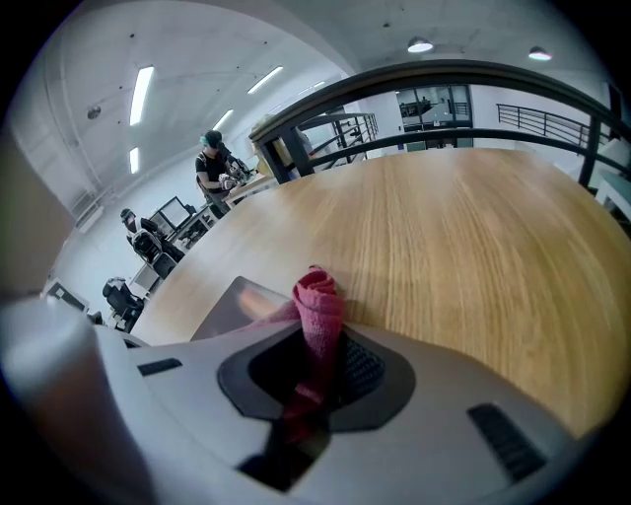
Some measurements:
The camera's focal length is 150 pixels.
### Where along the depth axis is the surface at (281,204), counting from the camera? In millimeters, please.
380 millimeters

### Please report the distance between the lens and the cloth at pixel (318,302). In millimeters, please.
95 millimeters

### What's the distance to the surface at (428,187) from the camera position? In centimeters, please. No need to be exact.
20 centimeters

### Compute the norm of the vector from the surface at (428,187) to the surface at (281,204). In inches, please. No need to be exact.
13 inches

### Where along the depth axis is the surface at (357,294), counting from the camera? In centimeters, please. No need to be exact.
13 centimeters

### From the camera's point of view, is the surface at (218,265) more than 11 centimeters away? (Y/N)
Y

